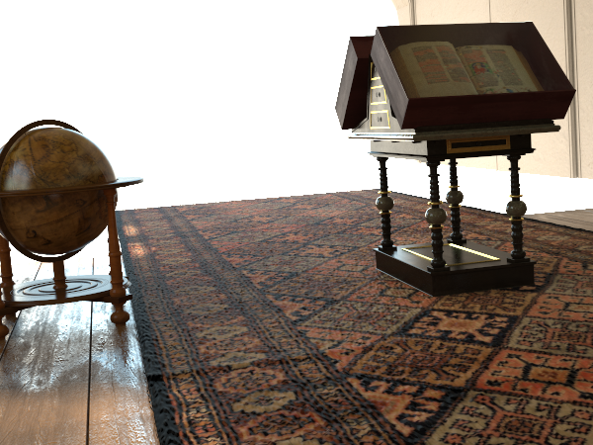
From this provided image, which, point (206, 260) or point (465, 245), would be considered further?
point (206, 260)

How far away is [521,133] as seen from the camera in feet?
19.9

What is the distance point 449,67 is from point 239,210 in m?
7.65

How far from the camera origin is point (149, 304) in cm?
668

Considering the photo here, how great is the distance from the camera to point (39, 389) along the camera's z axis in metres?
4.76

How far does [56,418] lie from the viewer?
4.25 m

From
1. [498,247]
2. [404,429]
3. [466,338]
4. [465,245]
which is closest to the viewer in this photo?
[404,429]

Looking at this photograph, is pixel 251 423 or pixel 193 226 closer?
pixel 251 423

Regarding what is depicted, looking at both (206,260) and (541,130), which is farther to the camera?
(206,260)

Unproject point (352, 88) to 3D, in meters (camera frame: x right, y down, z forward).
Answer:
(0.45, -1.08, 7.01)

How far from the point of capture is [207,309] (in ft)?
20.8

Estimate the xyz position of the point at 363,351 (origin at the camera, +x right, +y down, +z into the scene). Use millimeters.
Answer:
(373, 717, 4899)

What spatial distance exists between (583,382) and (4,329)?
3.77 metres

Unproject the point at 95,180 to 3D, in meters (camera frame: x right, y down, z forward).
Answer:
(-1.37, -0.29, 6.09)

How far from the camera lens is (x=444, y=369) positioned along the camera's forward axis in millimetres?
4469

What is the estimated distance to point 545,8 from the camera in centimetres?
1583

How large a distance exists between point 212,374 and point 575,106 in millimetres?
12234

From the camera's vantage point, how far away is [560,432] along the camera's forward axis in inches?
137

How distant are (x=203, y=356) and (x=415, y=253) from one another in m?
2.51

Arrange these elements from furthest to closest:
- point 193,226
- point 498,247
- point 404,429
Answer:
point 193,226, point 498,247, point 404,429

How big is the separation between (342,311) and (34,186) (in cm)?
221

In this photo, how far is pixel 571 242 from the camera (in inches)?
319

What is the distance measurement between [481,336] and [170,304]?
256 cm
